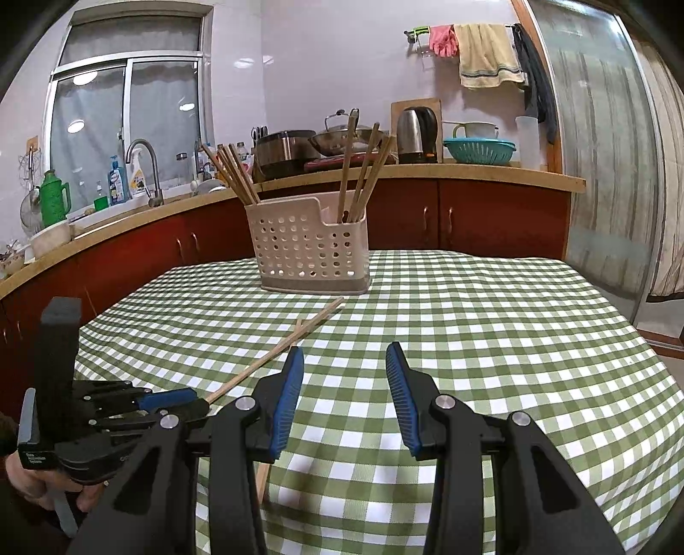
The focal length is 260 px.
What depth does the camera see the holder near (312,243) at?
Roughly 36.5 cm from the viewpoint.
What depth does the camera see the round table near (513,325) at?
Roughly 26.2 cm from the viewpoint.
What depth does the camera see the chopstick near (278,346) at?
Roughly 27.2 cm from the viewpoint.
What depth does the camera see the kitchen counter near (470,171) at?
Roughly 55.6 cm from the viewpoint.
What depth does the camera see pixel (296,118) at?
Roughly 140.5 cm from the viewpoint.
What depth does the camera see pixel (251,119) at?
Roughly 143.7 cm from the viewpoint.
